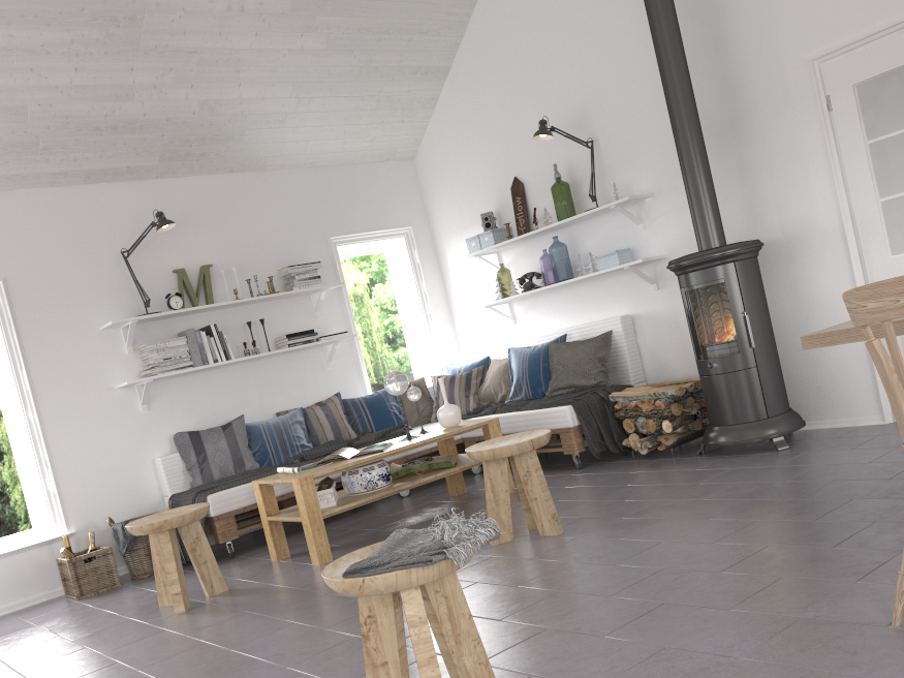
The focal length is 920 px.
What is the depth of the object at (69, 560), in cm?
579.8
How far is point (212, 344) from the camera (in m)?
6.540
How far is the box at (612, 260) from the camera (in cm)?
629.1
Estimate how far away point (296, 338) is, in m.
6.965
